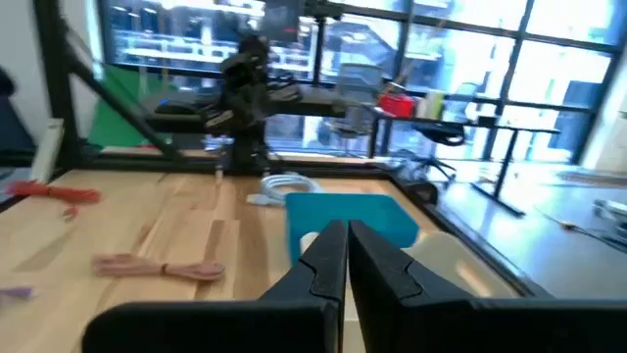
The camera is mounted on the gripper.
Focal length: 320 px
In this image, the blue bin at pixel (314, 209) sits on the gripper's left.
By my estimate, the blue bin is fifty-one centimetres from the camera.
